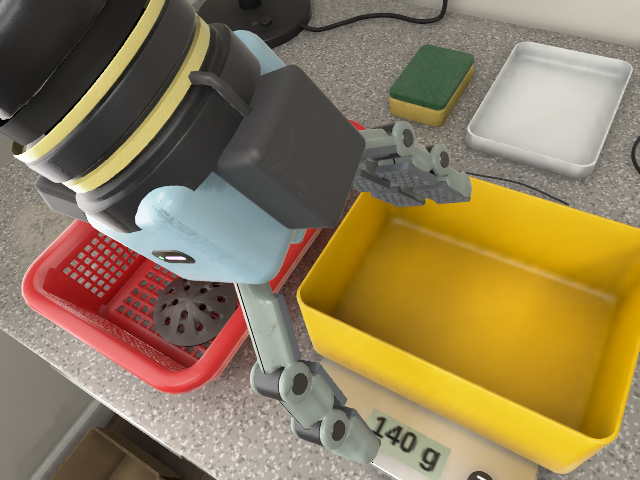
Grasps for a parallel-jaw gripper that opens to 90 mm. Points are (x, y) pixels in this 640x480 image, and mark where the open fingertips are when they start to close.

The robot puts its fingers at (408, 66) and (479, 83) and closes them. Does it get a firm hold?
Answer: Yes

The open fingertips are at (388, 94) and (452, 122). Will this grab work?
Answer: Yes

